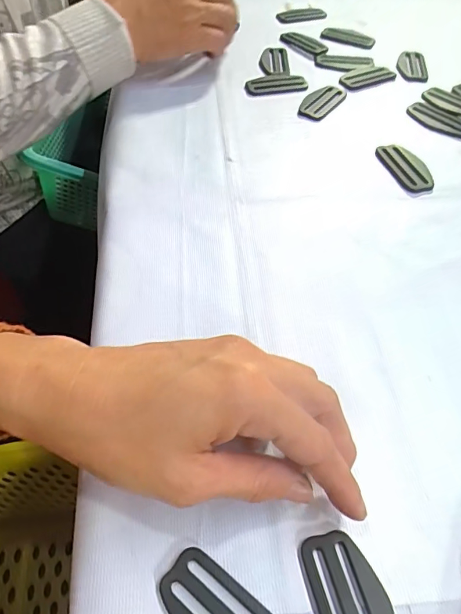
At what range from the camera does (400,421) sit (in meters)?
0.23

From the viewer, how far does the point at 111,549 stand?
19.1 centimetres

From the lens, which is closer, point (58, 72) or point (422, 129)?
point (58, 72)

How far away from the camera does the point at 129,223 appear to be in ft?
1.02

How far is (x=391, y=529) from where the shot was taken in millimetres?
199

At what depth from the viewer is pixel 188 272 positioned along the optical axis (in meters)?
0.29

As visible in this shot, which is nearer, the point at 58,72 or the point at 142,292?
the point at 142,292

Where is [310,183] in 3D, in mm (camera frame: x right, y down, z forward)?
(63, -96, 350)

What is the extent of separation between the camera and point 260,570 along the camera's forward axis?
0.19 meters

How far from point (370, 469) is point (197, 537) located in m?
0.09

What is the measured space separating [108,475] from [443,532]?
0.15m

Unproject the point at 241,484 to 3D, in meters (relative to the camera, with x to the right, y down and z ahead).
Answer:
(0.004, 0.068, 0.172)

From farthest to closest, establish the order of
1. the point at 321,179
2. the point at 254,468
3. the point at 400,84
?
the point at 400,84, the point at 321,179, the point at 254,468

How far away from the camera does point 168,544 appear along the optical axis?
7.59 inches

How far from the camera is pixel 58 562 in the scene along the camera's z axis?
315 mm

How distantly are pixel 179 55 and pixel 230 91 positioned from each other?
0.205 ft

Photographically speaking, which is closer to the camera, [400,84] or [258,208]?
[258,208]

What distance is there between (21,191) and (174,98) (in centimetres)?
22.6

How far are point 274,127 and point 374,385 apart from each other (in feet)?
0.88

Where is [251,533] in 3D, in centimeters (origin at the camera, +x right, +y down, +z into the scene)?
(0.9, 9.9, 19.6)

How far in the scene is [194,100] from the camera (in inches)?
17.00

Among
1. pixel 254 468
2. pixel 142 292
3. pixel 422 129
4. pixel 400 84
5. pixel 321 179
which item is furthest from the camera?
pixel 400 84
